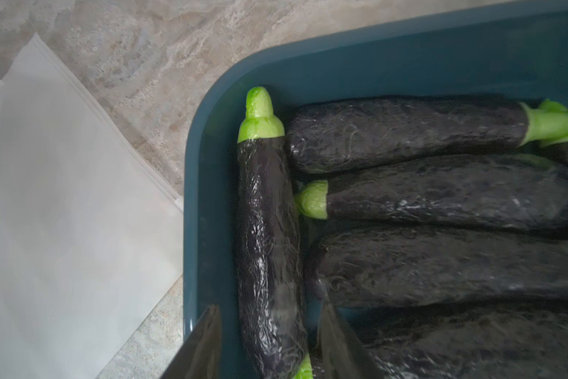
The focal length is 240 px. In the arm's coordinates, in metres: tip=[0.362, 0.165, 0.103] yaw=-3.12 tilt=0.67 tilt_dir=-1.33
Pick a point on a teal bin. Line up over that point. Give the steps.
Teal bin: pixel (545, 47)
Spot straight below the gripper: (283, 288)
Offset right in the image: about 0.137 m
Offset up in the image: about 0.117 m
Image right, in the arm's axes = (cos(yaw), sin(yaw)) = (cos(-3.12), sin(-3.12)) = (-1.000, -0.022)
Image up, in the arm's axes = (-sin(yaw), cos(yaw)) = (0.022, -1.000)
Move = offset right * image right + offset up * image up = 0.137 * (-1.000, -0.022) + 0.117 * (0.022, -1.000) = (-0.134, -0.120) m
Goal = tip + move = (0.362, 0.165) + (-0.134, -0.120) = (0.228, 0.045) m
Length of the move = sqrt((-0.134)^2 + (-0.120)^2) = 0.180 m
Lined up to begin with (within 0.02 m)? 0.180 >= 0.02, so no
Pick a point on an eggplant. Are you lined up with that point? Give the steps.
Eggplant: pixel (521, 192)
Spot straight below the gripper: (283, 288)
Offset right in the image: about 0.125 m
Offset up in the image: about 0.048 m
Image right, in the arm's axes = (cos(yaw), sin(yaw)) = (cos(-3.12), sin(-3.12)) = (-1.000, -0.022)
Image up, in the arm's axes = (-sin(yaw), cos(yaw)) = (0.022, -1.000)
Move = offset right * image right + offset up * image up = 0.125 * (-1.000, -0.022) + 0.048 * (0.022, -1.000) = (-0.124, -0.051) m
Goal = tip + move = (0.362, 0.165) + (-0.124, -0.051) = (0.238, 0.114) m
Length of the move = sqrt((-0.124)^2 + (-0.051)^2) = 0.134 m
Lined up (within 0.02 m)? 0.134 >= 0.02, so no
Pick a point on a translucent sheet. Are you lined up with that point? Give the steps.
Translucent sheet: pixel (76, 254)
Spot straight below the gripper: (283, 288)
Offset right in the image: about -0.182 m
Offset up in the image: about 0.008 m
Image right, in the arm's axes = (cos(yaw), sin(yaw)) = (cos(-3.12), sin(-3.12)) = (-1.000, -0.022)
Image up, in the arm's axes = (-sin(yaw), cos(yaw)) = (0.022, -1.000)
Move = offset right * image right + offset up * image up = -0.182 * (-1.000, -0.022) + 0.008 * (0.022, -1.000) = (0.182, -0.004) m
Goal = tip + move = (0.362, 0.165) + (0.182, -0.004) = (0.544, 0.161) m
Length of the move = sqrt(0.182^2 + (-0.004)^2) = 0.182 m
Lined up (within 0.02 m)? 0.182 >= 0.02, so no
